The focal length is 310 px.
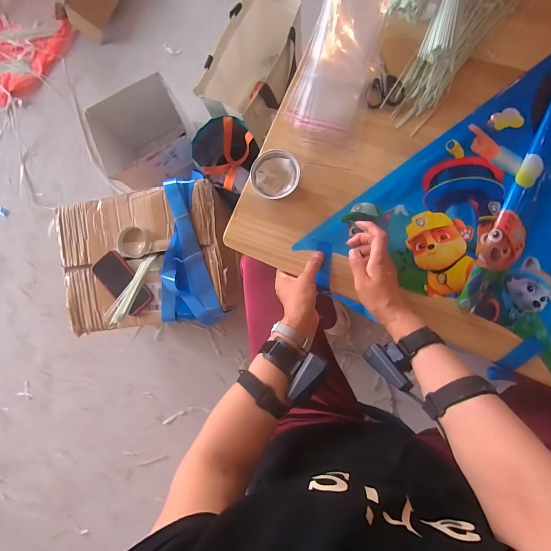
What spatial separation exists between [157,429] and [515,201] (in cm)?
123.6

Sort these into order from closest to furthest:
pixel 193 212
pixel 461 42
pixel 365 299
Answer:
pixel 365 299
pixel 461 42
pixel 193 212

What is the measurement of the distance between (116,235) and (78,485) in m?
1.059

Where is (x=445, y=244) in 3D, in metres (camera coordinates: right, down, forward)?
(0.286, -0.052, 0.526)

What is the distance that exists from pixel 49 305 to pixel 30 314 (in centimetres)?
7.2

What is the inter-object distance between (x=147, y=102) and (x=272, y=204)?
2.620ft

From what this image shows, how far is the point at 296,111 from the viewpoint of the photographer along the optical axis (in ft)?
1.833

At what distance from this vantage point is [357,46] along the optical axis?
0.523 metres

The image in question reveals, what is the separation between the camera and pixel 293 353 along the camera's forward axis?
0.438 metres

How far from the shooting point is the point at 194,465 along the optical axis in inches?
14.23

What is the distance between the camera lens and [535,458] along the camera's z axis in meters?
0.291

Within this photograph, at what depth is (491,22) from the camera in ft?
1.710

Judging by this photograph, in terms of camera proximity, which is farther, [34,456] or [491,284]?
[34,456]

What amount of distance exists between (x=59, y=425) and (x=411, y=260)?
1.386m

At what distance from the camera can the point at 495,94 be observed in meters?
0.530

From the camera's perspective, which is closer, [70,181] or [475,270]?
[475,270]

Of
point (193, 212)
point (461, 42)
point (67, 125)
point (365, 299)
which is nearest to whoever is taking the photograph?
point (365, 299)

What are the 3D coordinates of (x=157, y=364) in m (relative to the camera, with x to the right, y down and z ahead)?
(-0.436, 0.328, 1.135)

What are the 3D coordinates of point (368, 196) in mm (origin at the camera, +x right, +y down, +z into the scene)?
(162, -138, 539)

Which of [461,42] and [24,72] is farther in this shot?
[24,72]

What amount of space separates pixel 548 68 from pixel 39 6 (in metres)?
1.714

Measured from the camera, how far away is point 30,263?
1.218 meters

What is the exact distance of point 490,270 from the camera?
507 mm
